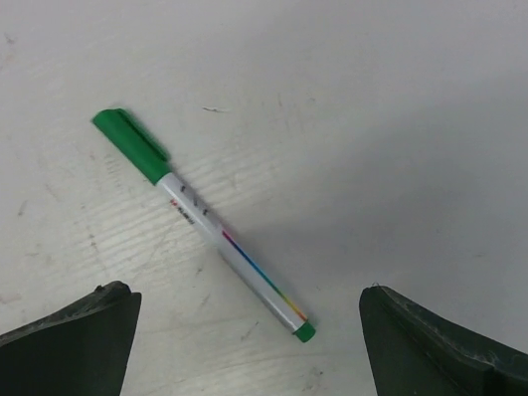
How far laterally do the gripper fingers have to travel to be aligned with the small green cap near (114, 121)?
left by 0.062 meters
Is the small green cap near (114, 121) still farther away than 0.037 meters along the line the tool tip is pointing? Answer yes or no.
yes
